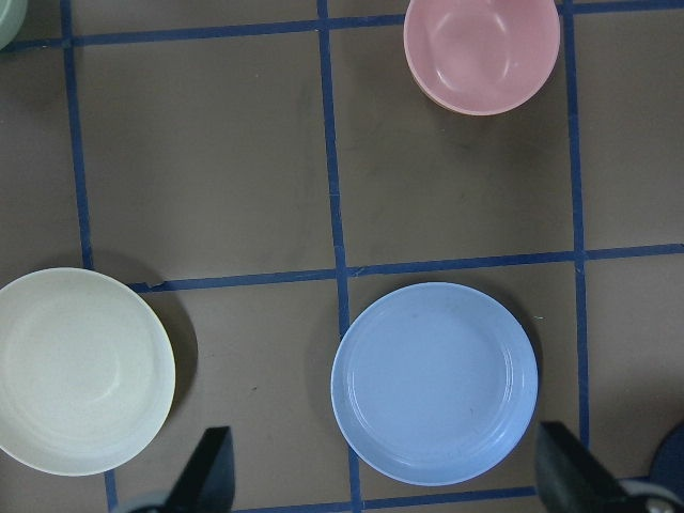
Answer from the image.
| camera depth of the blue plate at [435, 382] | 499 mm |
| depth to the spot at [13, 187] | 482 mm |
| Euclidean the spot at [521, 350]–the blue plate at [435, 382] | 90 mm |
| the spot at [437, 31] depth value | 471 mm |
| the spot at [492, 335] observed depth | 494 mm |
| line length the spot at [437, 31] to the spot at [102, 307] | 415 mm |
| further back: the spot at [643, 337] or the spot at [206, 475] | The spot at [643, 337] |
